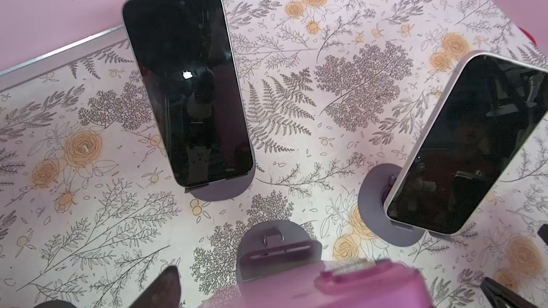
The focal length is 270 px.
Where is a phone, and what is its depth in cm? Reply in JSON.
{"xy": [499, 95], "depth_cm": 18.9}
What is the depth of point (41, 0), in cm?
30.7
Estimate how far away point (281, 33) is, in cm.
38.1
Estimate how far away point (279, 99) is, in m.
0.345
